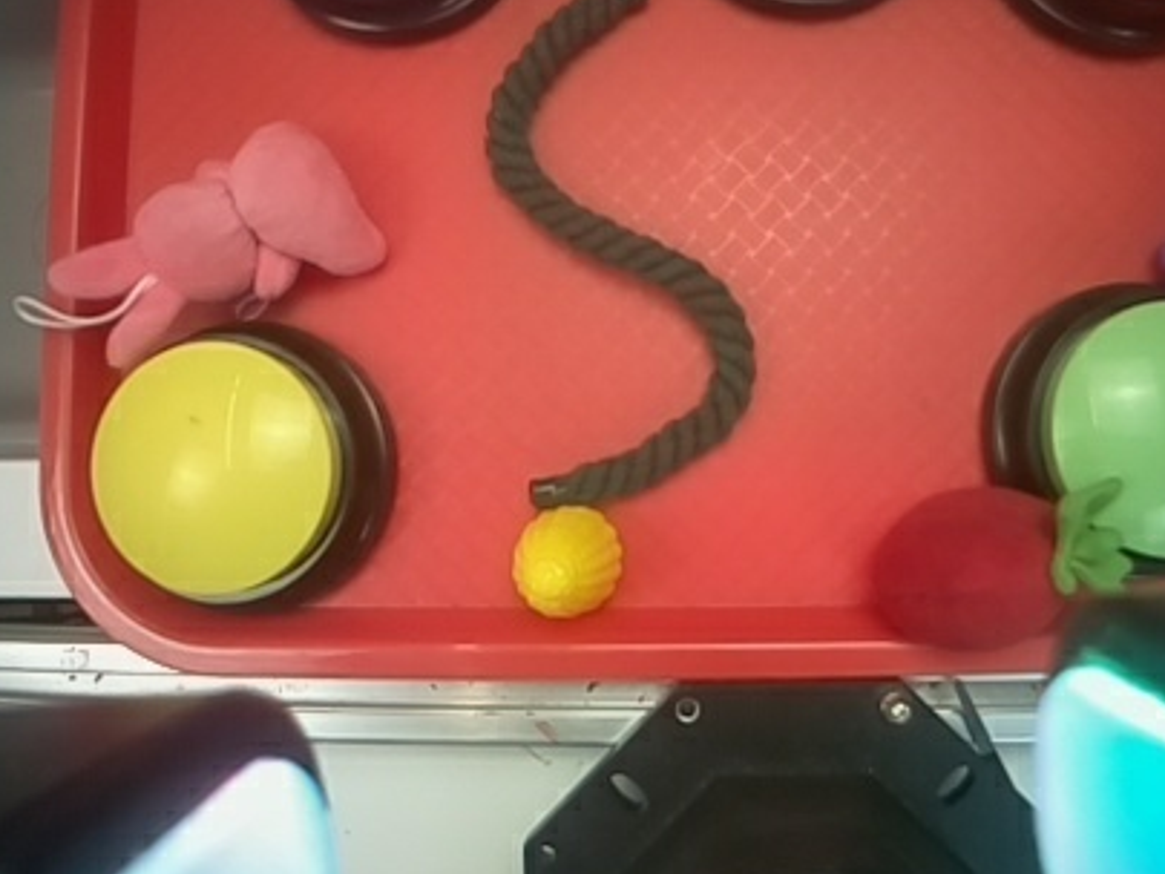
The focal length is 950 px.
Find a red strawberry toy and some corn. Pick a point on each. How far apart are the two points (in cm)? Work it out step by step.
Red strawberry toy: at (973, 564), depth ≈ 25.3 cm
Corn: at (568, 562), depth ≈ 25.5 cm
Difference in the image plane ≈ 10.9 cm
Depth difference = 25.5 − 25.3 = 0.2 cm
Straight-line distance = √(difference in the image plane² + depth difference²) = √(10.9² + 0.2²) = 10.9 cm
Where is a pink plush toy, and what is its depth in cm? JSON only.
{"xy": [222, 240], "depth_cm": 25.4}
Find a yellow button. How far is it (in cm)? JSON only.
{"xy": [220, 464], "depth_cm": 24.5}
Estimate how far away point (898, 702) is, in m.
0.27
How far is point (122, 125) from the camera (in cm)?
28.0
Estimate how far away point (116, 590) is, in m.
0.26
